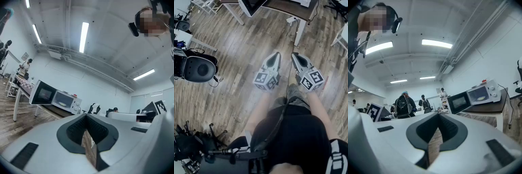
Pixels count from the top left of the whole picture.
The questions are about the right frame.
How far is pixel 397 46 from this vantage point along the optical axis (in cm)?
174.4

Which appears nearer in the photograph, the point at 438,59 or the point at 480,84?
the point at 480,84

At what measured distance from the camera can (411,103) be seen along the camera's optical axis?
116.2cm

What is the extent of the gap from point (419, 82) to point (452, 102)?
4.40 meters

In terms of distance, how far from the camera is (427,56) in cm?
266.9

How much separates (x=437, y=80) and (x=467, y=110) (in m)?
4.82

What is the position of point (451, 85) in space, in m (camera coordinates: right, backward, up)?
(1.385, -4.170, 0.127)

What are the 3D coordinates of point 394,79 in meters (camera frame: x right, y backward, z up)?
(-3.264, -3.537, 0.596)

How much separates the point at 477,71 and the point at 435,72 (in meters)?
3.16

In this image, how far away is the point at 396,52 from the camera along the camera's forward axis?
1969 millimetres

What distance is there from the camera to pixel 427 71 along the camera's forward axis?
3994mm

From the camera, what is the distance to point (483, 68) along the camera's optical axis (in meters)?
1.68

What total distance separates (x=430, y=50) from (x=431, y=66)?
1.25m

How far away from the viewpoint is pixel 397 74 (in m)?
3.27

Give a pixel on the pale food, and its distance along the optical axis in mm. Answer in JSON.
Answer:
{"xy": [482, 97], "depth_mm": 536}

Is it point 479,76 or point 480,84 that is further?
point 479,76

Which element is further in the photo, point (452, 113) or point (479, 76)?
point (479, 76)

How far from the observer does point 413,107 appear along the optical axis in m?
1.15
